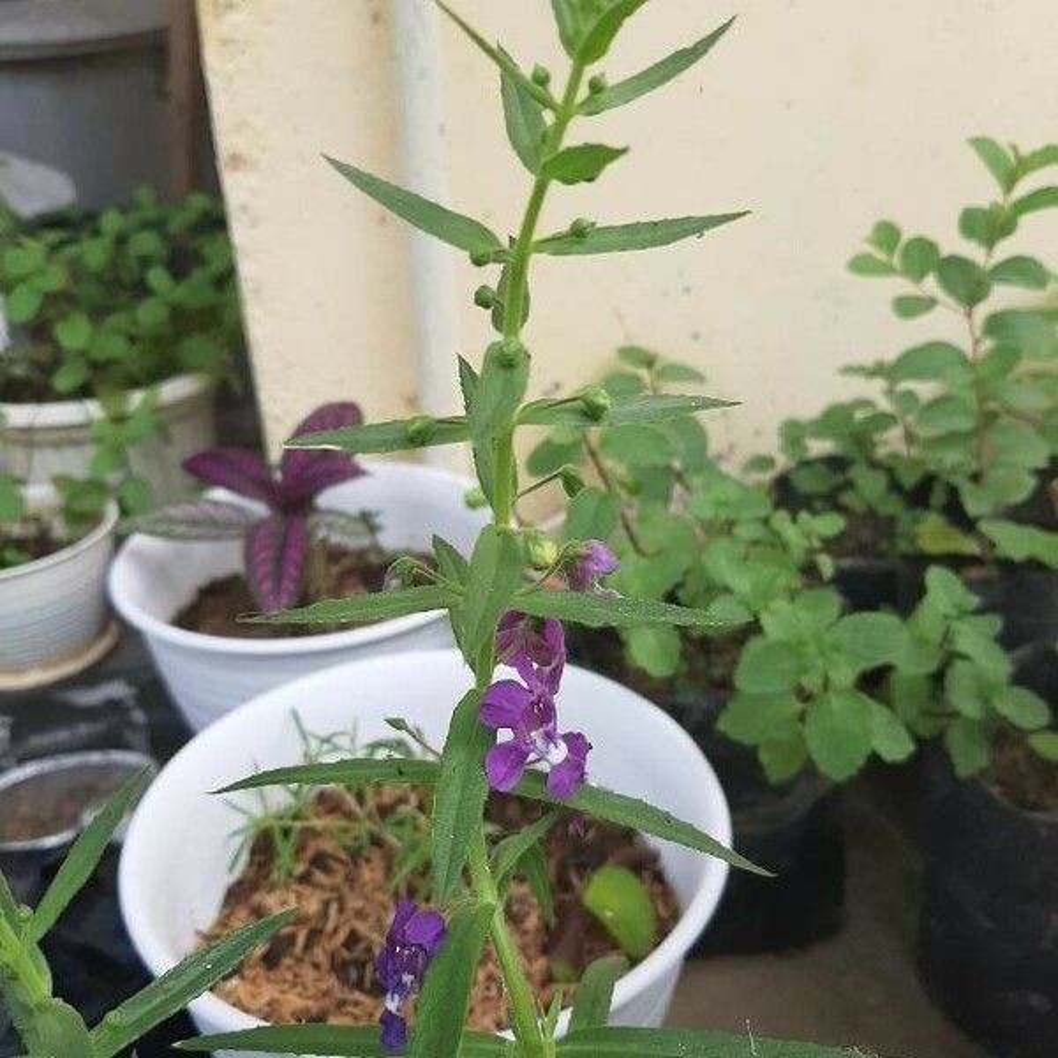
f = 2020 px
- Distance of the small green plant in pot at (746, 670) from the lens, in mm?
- Maybe 908 millimetres.
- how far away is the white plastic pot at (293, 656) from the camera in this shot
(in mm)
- That's 955 millimetres.
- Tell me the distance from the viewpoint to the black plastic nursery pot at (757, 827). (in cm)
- 101 centimetres or so.
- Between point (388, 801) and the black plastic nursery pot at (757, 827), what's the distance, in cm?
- Somewhere around 20 centimetres.
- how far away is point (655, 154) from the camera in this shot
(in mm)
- It's 1030 millimetres away.
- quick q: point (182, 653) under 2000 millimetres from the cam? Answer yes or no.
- Yes
